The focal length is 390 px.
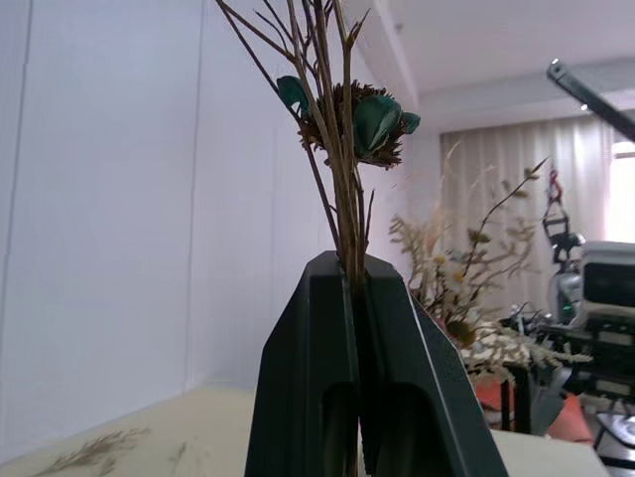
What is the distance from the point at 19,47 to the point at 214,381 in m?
0.683

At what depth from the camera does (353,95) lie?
0.100 metres

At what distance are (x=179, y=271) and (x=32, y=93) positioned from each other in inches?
14.51

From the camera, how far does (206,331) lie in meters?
0.829

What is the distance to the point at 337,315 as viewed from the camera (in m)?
0.066

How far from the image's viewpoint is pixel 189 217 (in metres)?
0.784

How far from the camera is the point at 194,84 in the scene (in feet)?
2.646

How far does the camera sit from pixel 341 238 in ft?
0.277

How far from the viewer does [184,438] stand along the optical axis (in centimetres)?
57.2

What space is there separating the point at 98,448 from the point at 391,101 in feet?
2.009

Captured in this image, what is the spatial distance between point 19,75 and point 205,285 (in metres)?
0.470

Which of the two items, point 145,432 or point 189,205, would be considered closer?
point 145,432

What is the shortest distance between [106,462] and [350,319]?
1.871 ft

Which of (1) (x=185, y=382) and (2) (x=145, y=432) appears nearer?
(2) (x=145, y=432)

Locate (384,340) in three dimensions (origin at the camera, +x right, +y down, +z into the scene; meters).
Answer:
(0.011, 0.016, 0.063)

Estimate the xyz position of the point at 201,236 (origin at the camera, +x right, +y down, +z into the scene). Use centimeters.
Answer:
(-23.5, -0.7, 81.5)

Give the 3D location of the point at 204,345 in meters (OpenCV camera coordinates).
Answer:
(-0.232, 0.223, 0.824)

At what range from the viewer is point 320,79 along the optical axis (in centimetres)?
10.8

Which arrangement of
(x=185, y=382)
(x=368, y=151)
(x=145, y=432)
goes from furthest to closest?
(x=185, y=382)
(x=145, y=432)
(x=368, y=151)

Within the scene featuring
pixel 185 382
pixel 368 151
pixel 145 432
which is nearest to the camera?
pixel 368 151

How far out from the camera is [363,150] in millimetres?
98
